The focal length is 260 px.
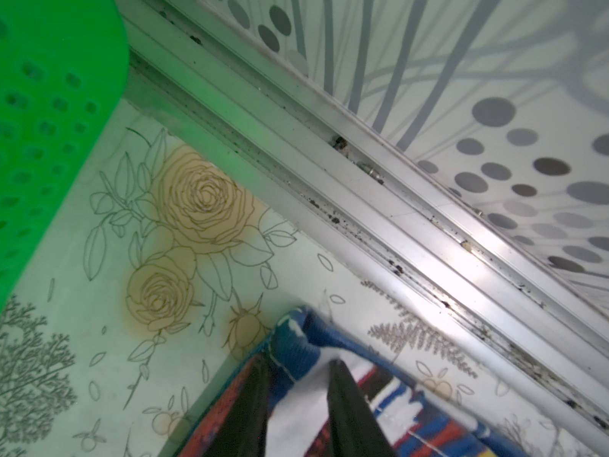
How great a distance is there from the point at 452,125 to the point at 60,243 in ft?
0.57

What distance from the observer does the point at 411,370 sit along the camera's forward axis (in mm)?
110

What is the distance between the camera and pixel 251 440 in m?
0.07

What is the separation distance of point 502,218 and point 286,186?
0.424 feet

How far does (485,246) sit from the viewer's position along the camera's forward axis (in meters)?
0.16

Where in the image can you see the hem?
(297,336)

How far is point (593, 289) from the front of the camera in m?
0.16

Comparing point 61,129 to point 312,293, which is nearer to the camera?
point 61,129

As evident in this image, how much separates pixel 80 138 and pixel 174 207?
0.119ft

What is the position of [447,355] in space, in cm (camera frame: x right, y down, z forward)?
(6.1, 5.1, 11.1)

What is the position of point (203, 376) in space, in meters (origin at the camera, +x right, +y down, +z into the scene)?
(-0.042, 0.057, 0.105)

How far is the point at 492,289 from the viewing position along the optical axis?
0.527ft

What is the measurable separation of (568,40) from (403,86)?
0.179 ft

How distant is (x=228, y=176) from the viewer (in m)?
0.11

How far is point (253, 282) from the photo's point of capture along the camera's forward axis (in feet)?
0.35

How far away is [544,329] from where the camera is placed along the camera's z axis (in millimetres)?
161

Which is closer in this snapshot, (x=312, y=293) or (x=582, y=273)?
(x=312, y=293)

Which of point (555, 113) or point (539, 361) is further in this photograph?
point (539, 361)
